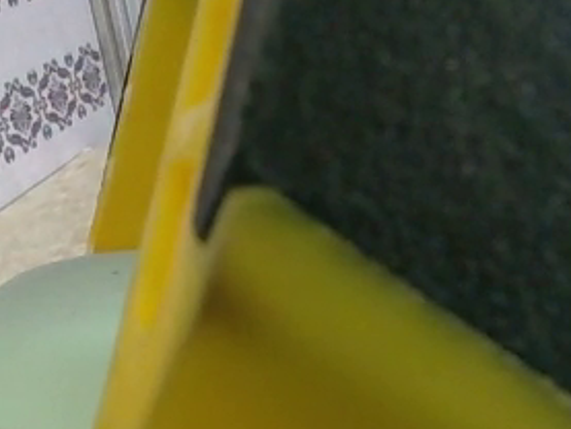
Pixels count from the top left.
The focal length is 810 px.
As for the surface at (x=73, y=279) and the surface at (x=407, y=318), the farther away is the surface at (x=73, y=279).
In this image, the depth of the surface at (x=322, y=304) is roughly 3.6 centimetres.
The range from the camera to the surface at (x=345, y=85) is 3.5 centimetres.
